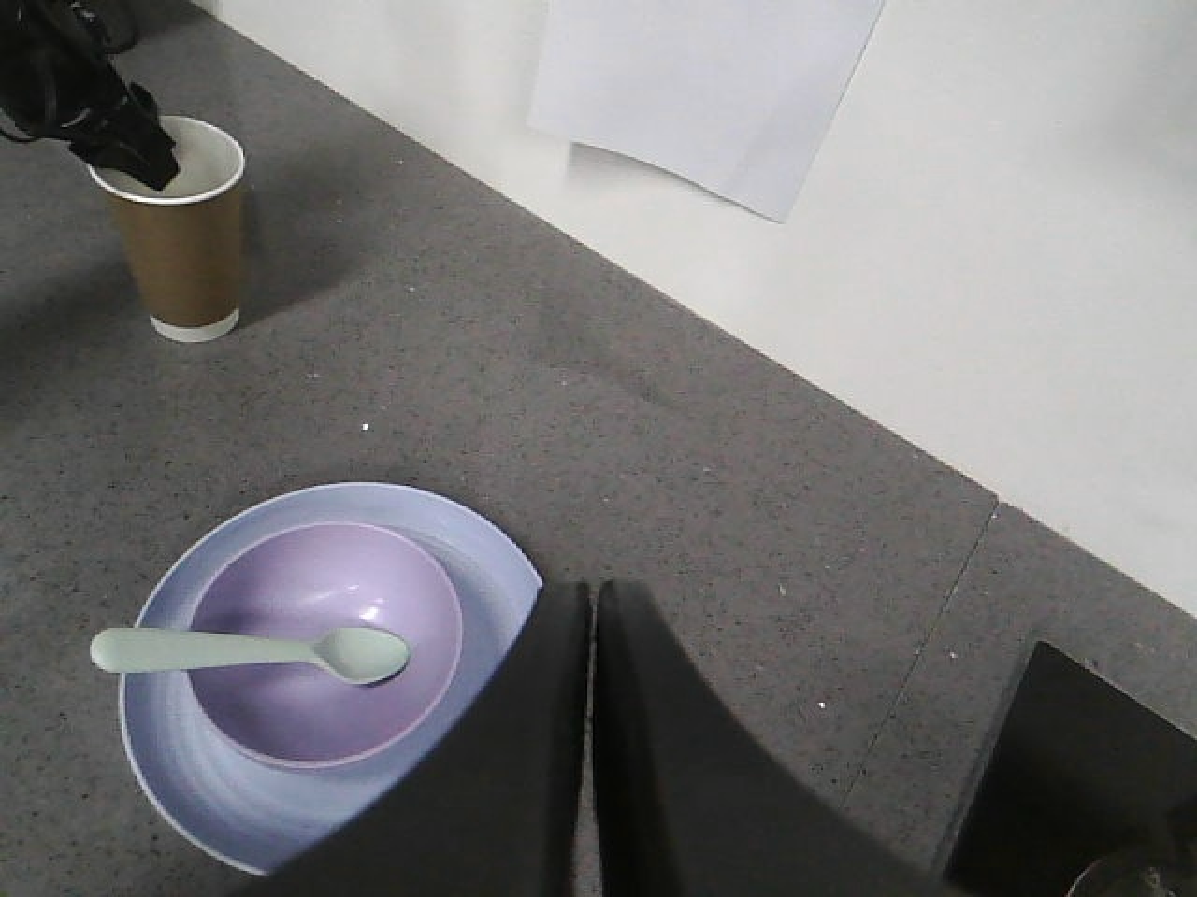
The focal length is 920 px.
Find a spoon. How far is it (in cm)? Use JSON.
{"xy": [360, 654], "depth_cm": 49.6}
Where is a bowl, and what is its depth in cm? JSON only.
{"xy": [309, 580], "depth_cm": 50.3}
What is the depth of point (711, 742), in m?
0.08
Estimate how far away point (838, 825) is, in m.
0.07
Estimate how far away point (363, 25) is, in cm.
79.1
